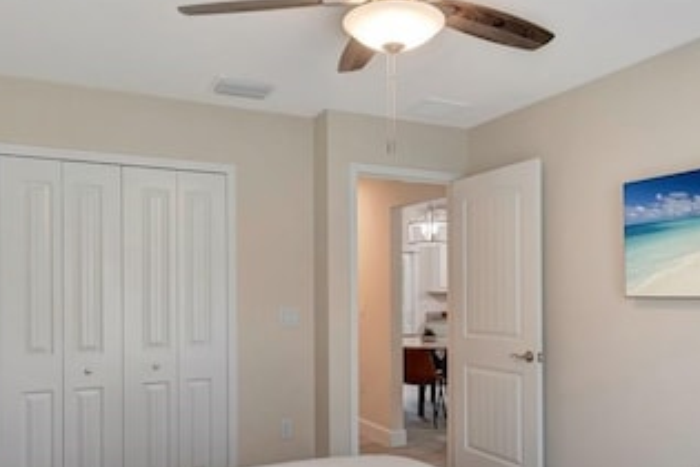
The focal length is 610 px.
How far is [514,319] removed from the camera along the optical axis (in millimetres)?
3599

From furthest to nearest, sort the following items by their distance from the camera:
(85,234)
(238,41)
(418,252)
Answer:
(418,252) → (85,234) → (238,41)

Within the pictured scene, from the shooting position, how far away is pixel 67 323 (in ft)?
10.6

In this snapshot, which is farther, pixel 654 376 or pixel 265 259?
pixel 265 259

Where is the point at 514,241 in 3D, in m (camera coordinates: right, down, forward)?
(0.98, 0.06, 3.63)

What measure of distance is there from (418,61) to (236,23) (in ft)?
3.00

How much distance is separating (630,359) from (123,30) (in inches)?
113

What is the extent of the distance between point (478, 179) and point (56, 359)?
2.72 meters

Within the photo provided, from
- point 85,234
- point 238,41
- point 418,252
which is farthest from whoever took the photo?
point 418,252

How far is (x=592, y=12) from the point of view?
256 cm

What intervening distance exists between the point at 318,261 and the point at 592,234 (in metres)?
1.60

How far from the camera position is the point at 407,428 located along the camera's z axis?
5.86m

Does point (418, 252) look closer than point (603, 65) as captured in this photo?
No

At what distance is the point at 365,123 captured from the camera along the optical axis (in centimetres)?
393

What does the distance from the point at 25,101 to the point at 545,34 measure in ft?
8.65

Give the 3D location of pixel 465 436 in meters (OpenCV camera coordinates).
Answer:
(0.76, 1.35, 3.91)

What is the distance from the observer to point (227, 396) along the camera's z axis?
11.7 ft

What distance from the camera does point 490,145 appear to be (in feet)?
13.3

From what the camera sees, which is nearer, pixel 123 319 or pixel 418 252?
pixel 123 319

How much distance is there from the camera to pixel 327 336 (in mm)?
3695

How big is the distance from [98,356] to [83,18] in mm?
1757

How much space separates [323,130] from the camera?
387 centimetres

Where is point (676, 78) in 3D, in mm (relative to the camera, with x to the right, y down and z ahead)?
(1528, -709, 2940)
